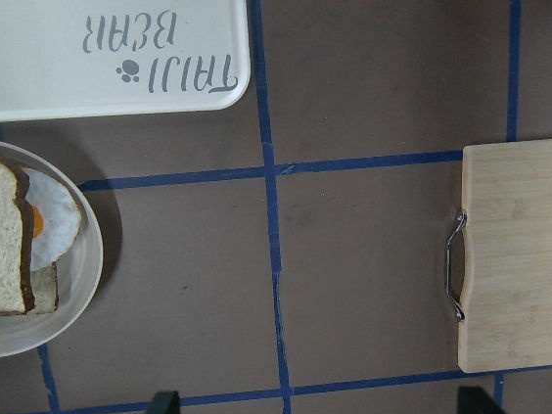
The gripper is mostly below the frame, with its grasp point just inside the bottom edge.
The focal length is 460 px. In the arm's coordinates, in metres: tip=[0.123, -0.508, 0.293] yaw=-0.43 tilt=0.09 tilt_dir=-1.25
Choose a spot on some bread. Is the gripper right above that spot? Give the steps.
Bread: pixel (0, 217)
Where the gripper would land: (277, 242)
Offset right in the picture ≈ -0.236 m
Offset up in the picture ≈ 0.038 m
Picture right, in the arm's axes = (cos(yaw), sin(yaw)) = (cos(-0.43), sin(-0.43)) = (0.909, -0.417)
Picture up, in the arm's axes = (-sin(yaw), cos(yaw)) = (0.417, 0.909)
Move = offset right · picture right + offset up · picture up = -0.236 · (0.909, -0.417) + 0.038 · (0.417, 0.909) = (-0.199, 0.133) m
New position = tip + move = (0.123, -0.508) + (-0.199, 0.133) = (-0.076, -0.375) m
Distance to move = √((-0.199)² + 0.133²) = 0.239 m
Lined up (within 0.02 m)? 0.239 ≥ 0.02, so no
